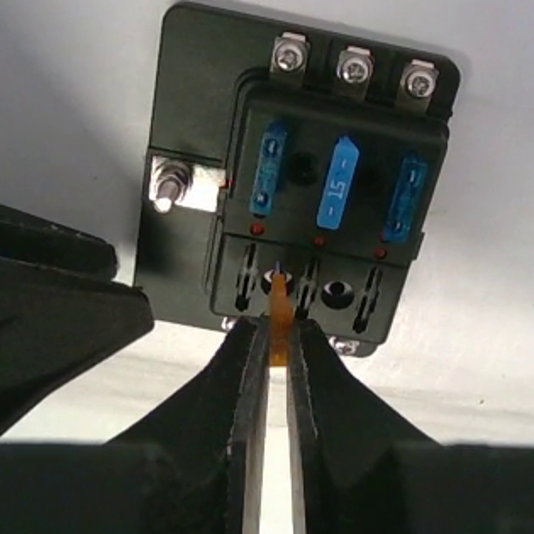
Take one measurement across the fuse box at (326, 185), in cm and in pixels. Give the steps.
Real size ≈ 7.1 cm
Edges: (146, 151), (430, 205)
Apparent size = √((430 - 146)² + (205 - 151)²) = 289 px
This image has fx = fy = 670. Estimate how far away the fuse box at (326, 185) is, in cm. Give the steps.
Depth = focal length × real size / apparent size = 670 × 7.1 / 289 = 16.5 cm
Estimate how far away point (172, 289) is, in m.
0.185
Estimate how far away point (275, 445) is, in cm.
13.0
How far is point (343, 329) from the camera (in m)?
0.170
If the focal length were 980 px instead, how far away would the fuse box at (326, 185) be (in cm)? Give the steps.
Depth = focal length × real size / apparent size = 980 × 7.1 / 289 = 24.1 cm
